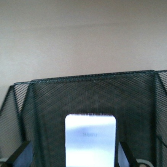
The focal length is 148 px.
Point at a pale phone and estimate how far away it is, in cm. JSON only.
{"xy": [90, 141], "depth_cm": 22.1}
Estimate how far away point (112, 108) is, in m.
0.293
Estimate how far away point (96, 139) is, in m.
0.220
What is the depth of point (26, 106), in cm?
25.6
